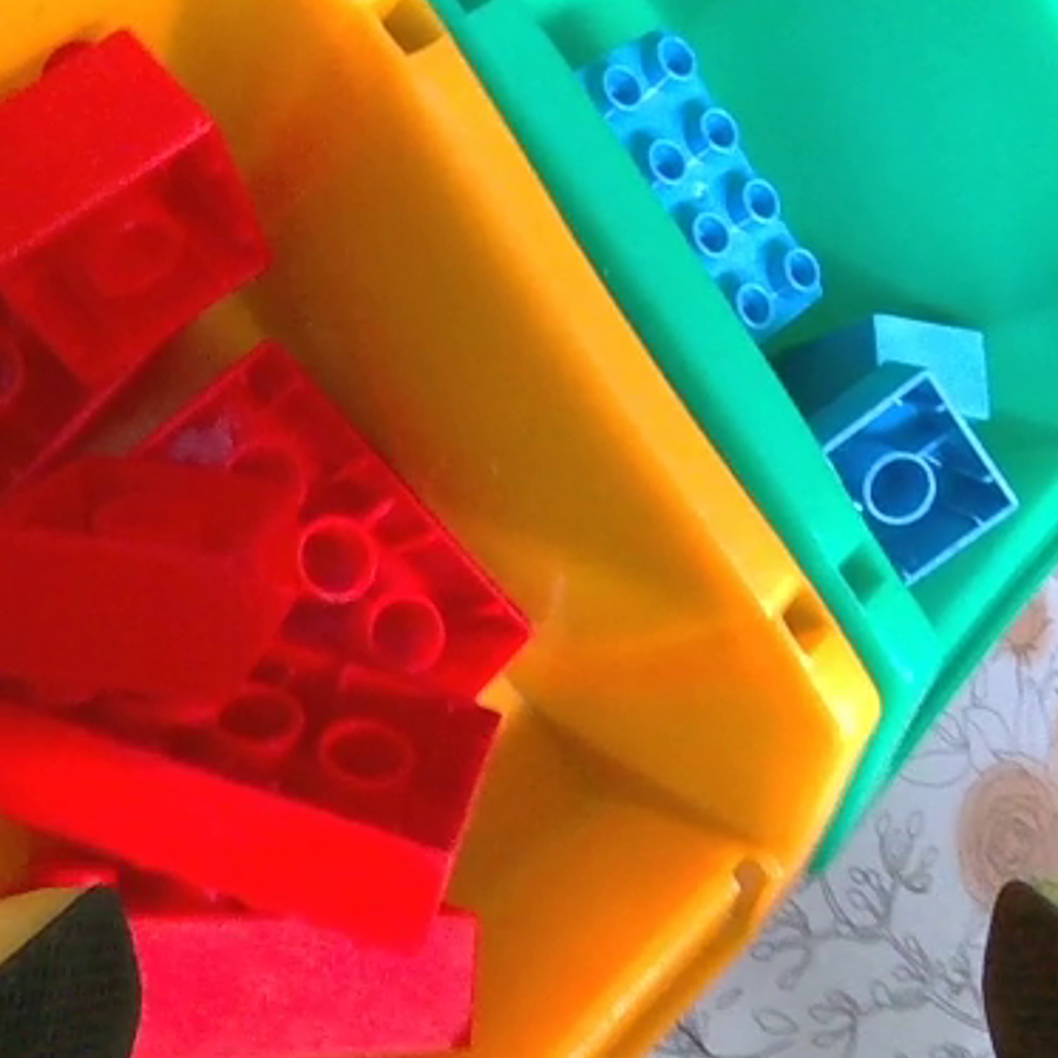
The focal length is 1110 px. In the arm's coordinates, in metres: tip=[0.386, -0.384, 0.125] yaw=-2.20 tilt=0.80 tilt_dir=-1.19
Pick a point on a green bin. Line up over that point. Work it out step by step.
Green bin: pixel (1039, 165)
Where the gripper would land: (360, 882)
Error right in the image ≈ 0.121 m
Error up in the image ≈ 0.120 m
Image right, in the arm's axes = (cos(yaw), sin(yaw)) = (cos(-2.20), sin(-2.20)) = (-0.589, -0.808)
Image up, in the arm's axes = (-sin(yaw), cos(yaw)) = (0.808, -0.589)
Move = error right × image right + error up × image up = 0.121 × (-0.589, -0.808) + 0.120 × (0.808, -0.589) = (0.026, -0.168) m
Goal = tip + move = (0.386, -0.384) + (0.026, -0.168) = (0.412, -0.552) m
Distance to move = √(0.026² + (-0.168)²) = 0.170 m
Lined up to begin with (within 0.02 m)? 0.170 ≥ 0.02, so no
